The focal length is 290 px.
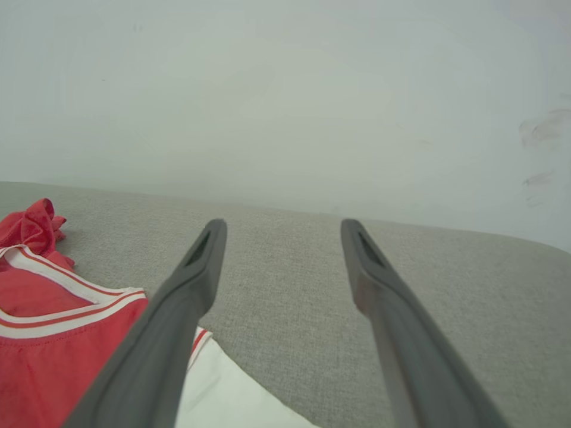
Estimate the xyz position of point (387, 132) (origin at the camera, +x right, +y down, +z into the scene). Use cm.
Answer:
(18.9, -15.2, 54.2)

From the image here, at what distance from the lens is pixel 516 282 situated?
0.316m

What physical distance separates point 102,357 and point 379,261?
8.53 inches

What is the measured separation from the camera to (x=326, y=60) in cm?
50.2

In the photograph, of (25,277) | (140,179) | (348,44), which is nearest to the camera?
(25,277)

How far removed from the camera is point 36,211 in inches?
11.86

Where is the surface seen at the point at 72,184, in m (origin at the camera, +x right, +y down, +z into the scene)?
(-0.579, -0.080, 0.764)

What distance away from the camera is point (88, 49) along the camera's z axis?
0.573 meters

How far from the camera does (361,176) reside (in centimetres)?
59.1

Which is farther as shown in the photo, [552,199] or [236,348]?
[552,199]

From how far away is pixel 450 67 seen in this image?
1.551 feet

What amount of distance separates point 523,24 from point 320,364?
56.4 centimetres

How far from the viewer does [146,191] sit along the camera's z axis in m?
0.721

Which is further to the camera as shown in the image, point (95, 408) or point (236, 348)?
point (236, 348)

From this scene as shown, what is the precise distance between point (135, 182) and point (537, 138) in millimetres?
843

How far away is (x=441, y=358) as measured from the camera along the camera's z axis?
6.2 cm

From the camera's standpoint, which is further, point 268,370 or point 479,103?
point 479,103

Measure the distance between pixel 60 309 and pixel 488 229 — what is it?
0.703 meters

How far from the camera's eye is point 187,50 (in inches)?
21.21

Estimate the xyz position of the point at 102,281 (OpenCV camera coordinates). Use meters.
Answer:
(-0.184, 0.068, 0.285)

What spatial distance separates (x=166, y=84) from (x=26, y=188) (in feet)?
1.064

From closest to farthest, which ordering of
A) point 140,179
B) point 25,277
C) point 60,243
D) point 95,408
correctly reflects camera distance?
point 95,408 < point 25,277 < point 60,243 < point 140,179

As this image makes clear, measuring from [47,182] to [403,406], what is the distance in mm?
1007
